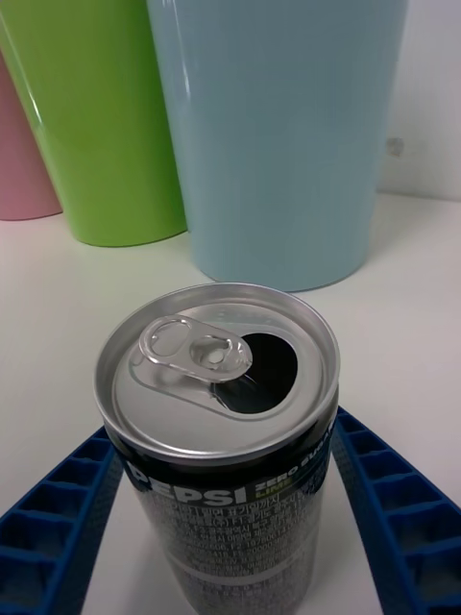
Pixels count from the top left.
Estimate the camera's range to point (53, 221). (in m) 0.42 metres, roughly.
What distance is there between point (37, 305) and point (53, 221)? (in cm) Just about 17 centimetres.
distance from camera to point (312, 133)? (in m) I'd say 0.21 metres.
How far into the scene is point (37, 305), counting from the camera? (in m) Close to 0.29 metres.
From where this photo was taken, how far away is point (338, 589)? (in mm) Roughly 128 millimetres.
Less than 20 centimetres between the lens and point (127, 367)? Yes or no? Yes
